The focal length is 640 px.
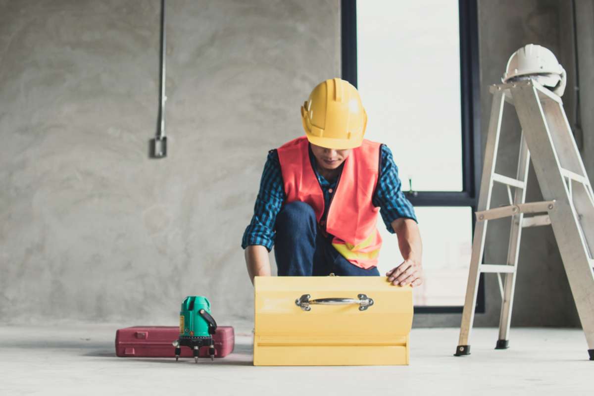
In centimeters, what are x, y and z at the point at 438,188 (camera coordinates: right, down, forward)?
(95, -6, 429)

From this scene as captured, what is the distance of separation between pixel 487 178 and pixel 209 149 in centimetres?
221

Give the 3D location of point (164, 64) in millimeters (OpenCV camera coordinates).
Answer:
(-884, -894, 4250)

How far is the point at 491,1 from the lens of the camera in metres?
4.38

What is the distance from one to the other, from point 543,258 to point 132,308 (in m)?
2.72

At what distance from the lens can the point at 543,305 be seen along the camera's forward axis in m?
4.20

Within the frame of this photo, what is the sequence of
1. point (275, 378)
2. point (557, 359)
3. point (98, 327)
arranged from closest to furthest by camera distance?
point (275, 378) → point (557, 359) → point (98, 327)

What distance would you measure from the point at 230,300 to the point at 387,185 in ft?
6.95

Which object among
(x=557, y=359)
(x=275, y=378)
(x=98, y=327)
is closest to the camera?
(x=275, y=378)

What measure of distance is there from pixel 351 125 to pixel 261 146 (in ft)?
6.95

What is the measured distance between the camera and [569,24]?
14.1 feet

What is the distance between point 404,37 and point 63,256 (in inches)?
107

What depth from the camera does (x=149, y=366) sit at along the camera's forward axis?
1858mm

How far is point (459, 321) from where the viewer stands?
4.12 m

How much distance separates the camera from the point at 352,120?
2.15 metres

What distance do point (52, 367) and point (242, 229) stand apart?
7.82 feet

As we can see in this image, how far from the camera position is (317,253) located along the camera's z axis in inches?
93.2

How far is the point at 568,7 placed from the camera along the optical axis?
14.1 feet

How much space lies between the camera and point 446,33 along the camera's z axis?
443 cm

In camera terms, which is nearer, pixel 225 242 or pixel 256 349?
pixel 256 349

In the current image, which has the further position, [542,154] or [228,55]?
[228,55]

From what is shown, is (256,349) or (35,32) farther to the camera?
(35,32)

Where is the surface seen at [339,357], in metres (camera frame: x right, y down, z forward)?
(0.13, 0.47, 1.88)
